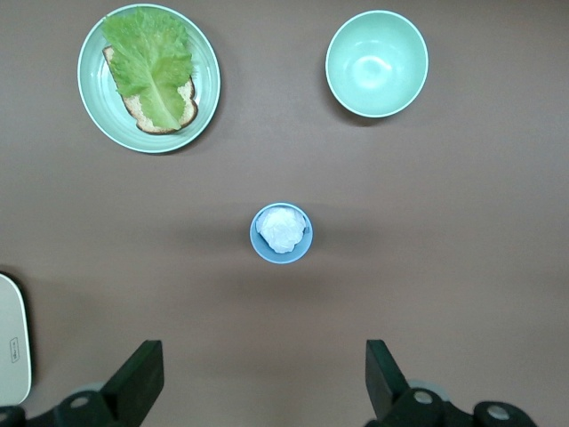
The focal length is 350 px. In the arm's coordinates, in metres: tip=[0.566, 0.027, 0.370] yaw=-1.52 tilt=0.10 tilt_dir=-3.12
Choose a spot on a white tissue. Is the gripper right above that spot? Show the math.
White tissue: pixel (281, 226)
Where the gripper would land: (280, 217)
Offset right in the picture: about 0.001 m
Offset up in the picture: about -0.013 m
Picture right, in the arm's axes = (cos(yaw), sin(yaw)) = (cos(-1.52), sin(-1.52)) = (0.051, -0.999)
Picture up, in the arm's axes = (-sin(yaw), cos(yaw)) = (0.999, 0.051)
Move = offset right * picture right + offset up * picture up = 0.001 * (0.051, -0.999) + (-0.013) * (0.999, 0.051) = (-0.013, -0.002) m
New position = tip + move = (0.566, 0.027) + (-0.013, -0.002) = (0.553, 0.025) m
Distance to move = sqrt((-0.013)^2 + (-0.002)^2) = 0.013 m
Lined up (within 0.02 m)? 0.013 < 0.02, so yes
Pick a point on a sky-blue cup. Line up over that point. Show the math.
Sky-blue cup: pixel (260, 244)
Where the gripper would land: (280, 217)
Offset right in the picture: about -0.030 m
Offset up in the picture: about -0.039 m
Picture right, in the arm's axes = (cos(yaw), sin(yaw)) = (cos(-1.52), sin(-1.52)) = (0.051, -0.999)
Picture up, in the arm's axes = (-sin(yaw), cos(yaw)) = (0.999, 0.051)
Move = offset right * picture right + offset up * picture up = -0.030 * (0.051, -0.999) + (-0.039) * (0.999, 0.051) = (-0.040, 0.028) m
New position = tip + move = (0.566, 0.027) + (-0.040, 0.028) = (0.526, 0.055) m
Distance to move = sqrt((-0.040)^2 + 0.028^2) = 0.049 m
Already lined up (within 0.02 m)? 0.049 >= 0.02, so no
